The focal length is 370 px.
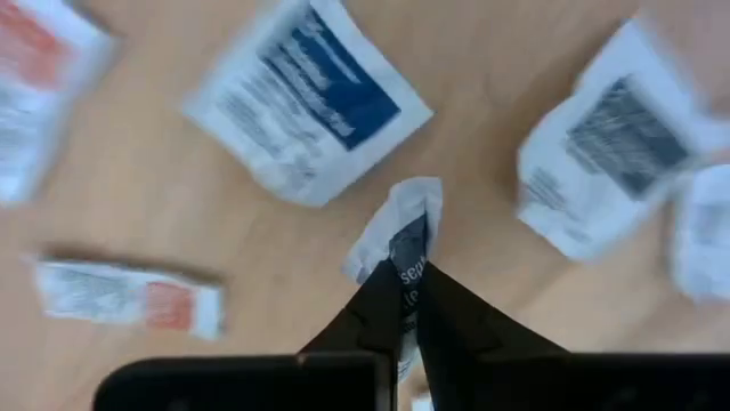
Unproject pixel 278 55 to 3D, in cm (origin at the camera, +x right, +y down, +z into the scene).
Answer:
(-2.2, -3.8, 9.0)

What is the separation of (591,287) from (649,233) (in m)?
0.025

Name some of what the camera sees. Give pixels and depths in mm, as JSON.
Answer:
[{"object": "tabletop", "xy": [491, 69], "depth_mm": 93}]

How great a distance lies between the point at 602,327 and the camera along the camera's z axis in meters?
0.135

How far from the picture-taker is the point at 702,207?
0.361ft

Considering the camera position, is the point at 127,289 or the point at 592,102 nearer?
the point at 592,102

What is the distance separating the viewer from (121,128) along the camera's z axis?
0.100 metres

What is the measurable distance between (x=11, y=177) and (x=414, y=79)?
11.8cm

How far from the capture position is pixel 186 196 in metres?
0.110

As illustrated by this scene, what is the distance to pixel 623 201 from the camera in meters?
0.108

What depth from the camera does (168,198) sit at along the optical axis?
0.110 meters

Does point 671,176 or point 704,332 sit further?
point 704,332

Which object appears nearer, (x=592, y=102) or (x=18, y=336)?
(x=592, y=102)

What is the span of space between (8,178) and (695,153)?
196 mm

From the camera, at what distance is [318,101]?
95 mm

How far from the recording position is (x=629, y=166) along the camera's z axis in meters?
0.103

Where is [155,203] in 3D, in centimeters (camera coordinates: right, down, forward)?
(-6.4, -0.2, 11.1)

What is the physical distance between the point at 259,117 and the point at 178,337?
0.094m
